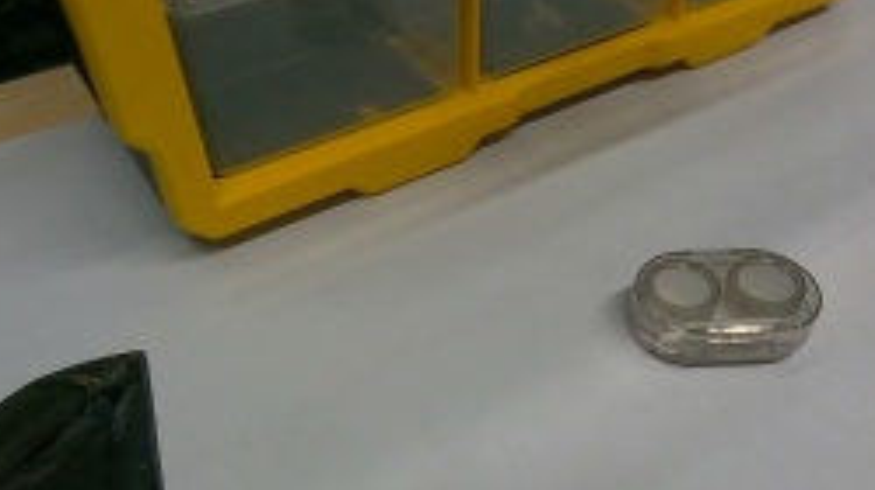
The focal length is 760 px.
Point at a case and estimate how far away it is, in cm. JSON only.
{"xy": [726, 306], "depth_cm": 26.0}
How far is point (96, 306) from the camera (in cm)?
28.1
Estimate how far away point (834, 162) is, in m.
0.341
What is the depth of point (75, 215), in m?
0.314
